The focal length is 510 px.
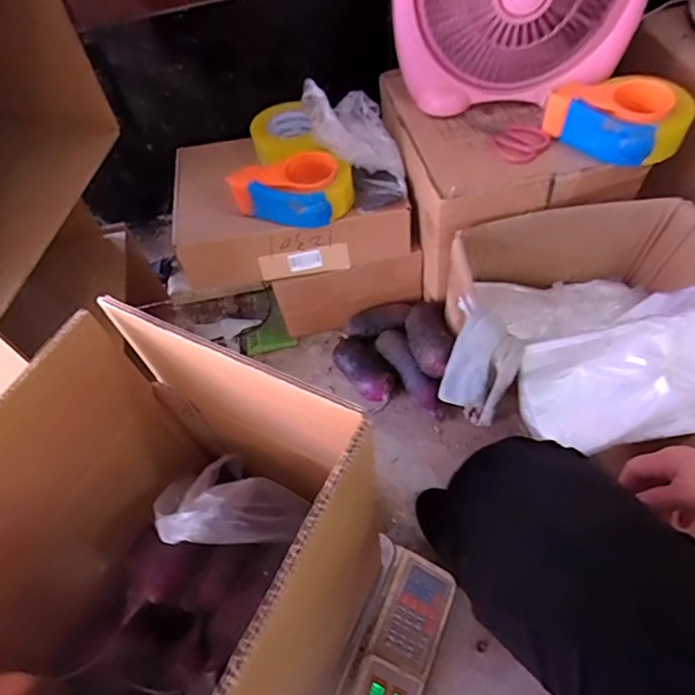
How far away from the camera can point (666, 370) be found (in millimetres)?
576

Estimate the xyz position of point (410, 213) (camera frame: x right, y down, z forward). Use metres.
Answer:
(0.094, -0.199, 0.764)

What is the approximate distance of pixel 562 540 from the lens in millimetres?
367

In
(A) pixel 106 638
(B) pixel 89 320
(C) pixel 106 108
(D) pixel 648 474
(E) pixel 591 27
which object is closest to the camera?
(B) pixel 89 320

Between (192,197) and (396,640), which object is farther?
(192,197)

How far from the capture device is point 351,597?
1.942ft

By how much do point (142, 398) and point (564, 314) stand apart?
1.894ft

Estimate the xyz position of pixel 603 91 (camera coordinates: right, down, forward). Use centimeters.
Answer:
(33.6, -33.6, 67.1)

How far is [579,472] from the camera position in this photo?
362 millimetres

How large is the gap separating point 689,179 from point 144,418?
873 millimetres

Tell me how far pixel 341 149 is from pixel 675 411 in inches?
21.73

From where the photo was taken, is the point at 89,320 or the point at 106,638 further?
the point at 106,638

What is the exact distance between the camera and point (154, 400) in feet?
1.386

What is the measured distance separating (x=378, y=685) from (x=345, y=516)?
0.197 m

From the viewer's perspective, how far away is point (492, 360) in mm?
598

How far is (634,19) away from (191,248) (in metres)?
0.660

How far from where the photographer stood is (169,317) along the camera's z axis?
37.86 inches

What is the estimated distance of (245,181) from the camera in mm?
726

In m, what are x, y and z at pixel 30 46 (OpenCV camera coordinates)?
(-0.327, -0.310, 0.550)

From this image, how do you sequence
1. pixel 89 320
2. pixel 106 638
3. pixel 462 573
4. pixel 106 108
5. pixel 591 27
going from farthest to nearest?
pixel 591 27, pixel 106 108, pixel 106 638, pixel 462 573, pixel 89 320

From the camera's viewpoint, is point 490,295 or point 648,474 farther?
point 490,295

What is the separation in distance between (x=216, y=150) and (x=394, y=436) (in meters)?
0.556

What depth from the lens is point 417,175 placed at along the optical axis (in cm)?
73.7
